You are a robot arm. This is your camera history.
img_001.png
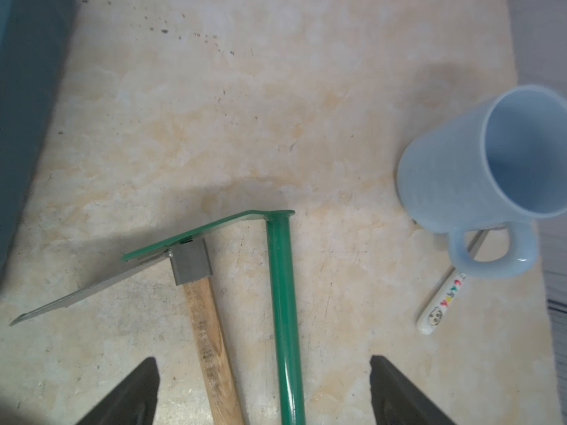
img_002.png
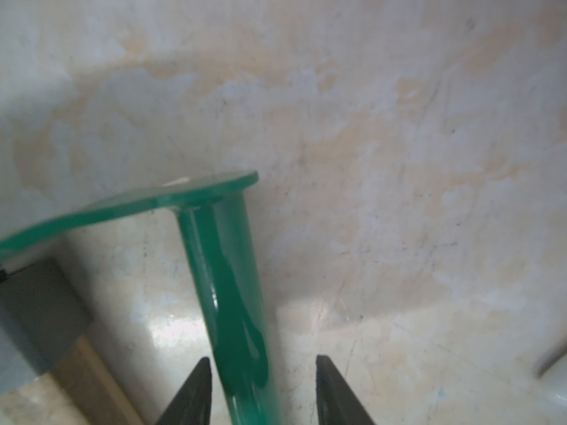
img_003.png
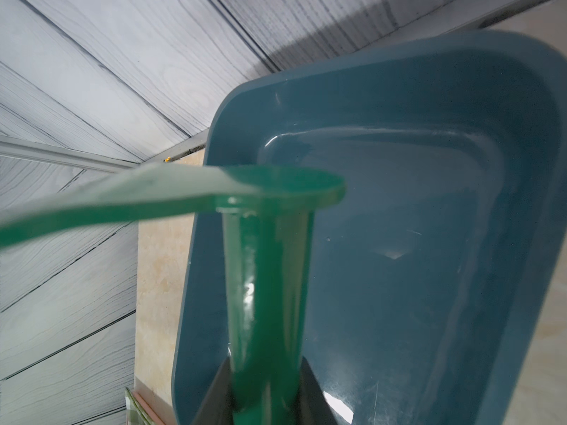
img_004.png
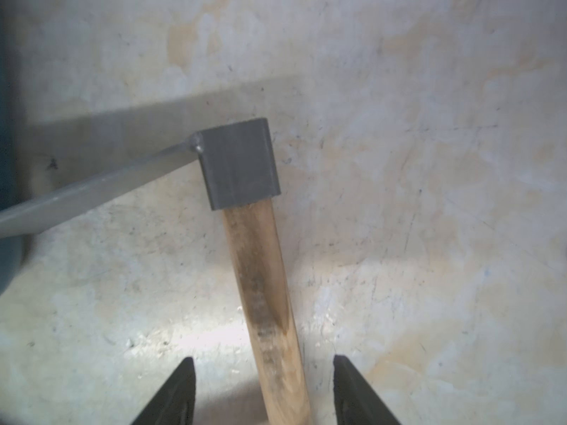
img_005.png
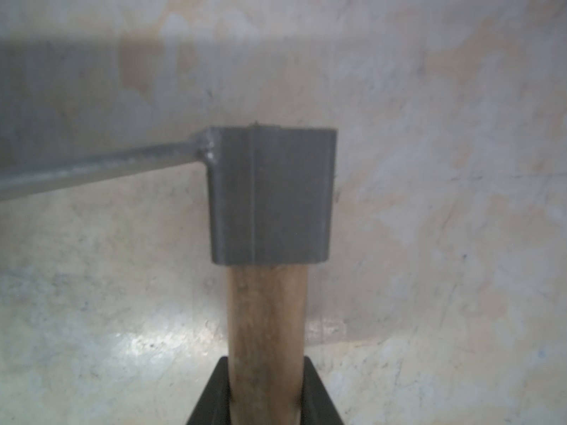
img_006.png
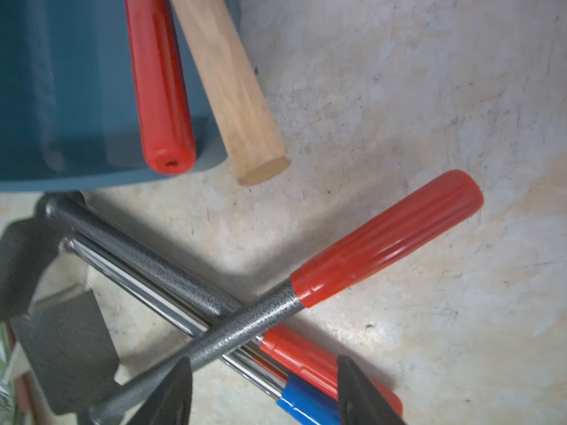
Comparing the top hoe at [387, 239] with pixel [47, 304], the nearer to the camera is the top hoe at [387, 239].
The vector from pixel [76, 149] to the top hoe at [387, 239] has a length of 28.4 cm.
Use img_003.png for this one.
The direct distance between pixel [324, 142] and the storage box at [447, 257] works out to 13.0 cm.
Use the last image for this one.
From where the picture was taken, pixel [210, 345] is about 17.1 cm away.
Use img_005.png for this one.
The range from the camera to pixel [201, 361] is 10.0 cm.
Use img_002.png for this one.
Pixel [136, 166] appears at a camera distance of 8.5 cm.
